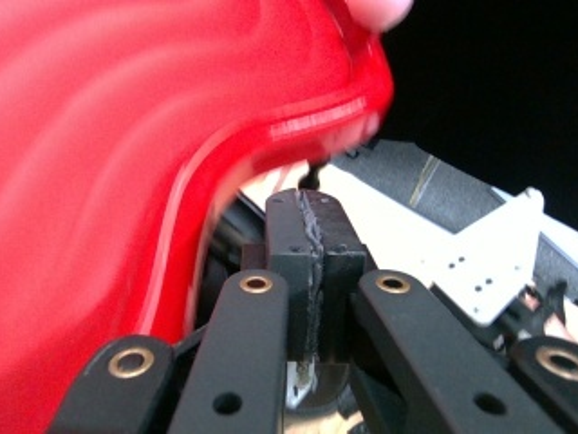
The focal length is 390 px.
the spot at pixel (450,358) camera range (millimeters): 55
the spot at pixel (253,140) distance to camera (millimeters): 137
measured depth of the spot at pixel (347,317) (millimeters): 83
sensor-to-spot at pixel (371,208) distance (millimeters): 576
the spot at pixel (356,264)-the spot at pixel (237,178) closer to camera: spot at pixel (356,264)
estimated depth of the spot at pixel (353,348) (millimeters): 81
